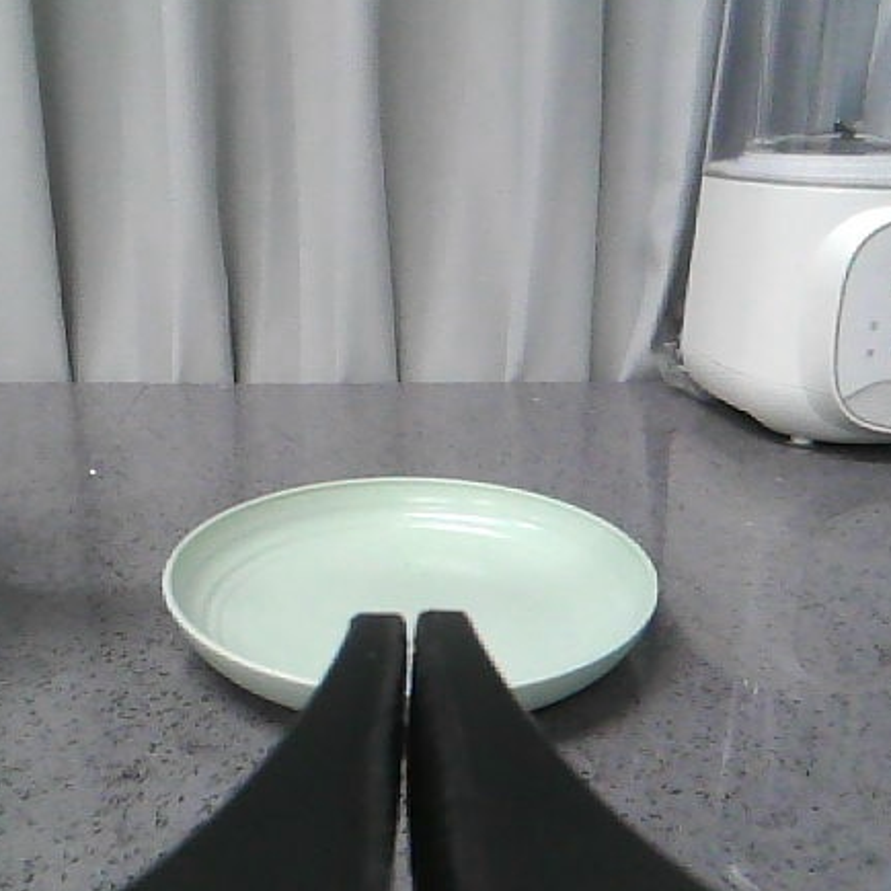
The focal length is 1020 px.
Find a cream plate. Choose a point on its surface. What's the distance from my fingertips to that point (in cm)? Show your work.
Where the fingertips would meet: pixel (412, 688), depth ≈ 12.0 cm
Cream plate: pixel (263, 586), depth ≈ 42.6 cm
Ahead = object depth - fingertip depth = 42.6 - 12.0 = 30.6 cm
Right of the fingertips ≈ -6.2 cm
Down from the fingertips ≈ 3.4 cm
Straight-line distance = sqrt(ahead^2 + right^2 + down^2) = sqrt(30.6^2 + (-6.2)^2 + 3.4^2) = 31.4 cm
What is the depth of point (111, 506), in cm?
53.9
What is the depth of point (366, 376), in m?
0.79
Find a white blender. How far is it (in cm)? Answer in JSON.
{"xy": [879, 284], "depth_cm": 57.4}
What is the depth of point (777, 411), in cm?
63.6
